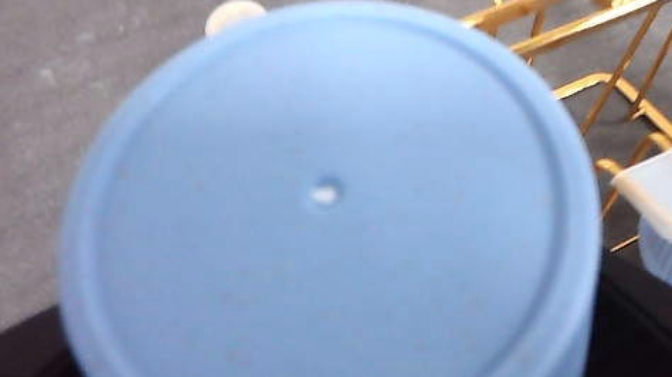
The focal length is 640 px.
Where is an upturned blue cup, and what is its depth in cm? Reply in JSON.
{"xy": [328, 226], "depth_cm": 7.6}
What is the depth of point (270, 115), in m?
0.084
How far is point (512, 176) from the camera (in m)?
0.078
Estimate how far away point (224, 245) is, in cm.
7.5
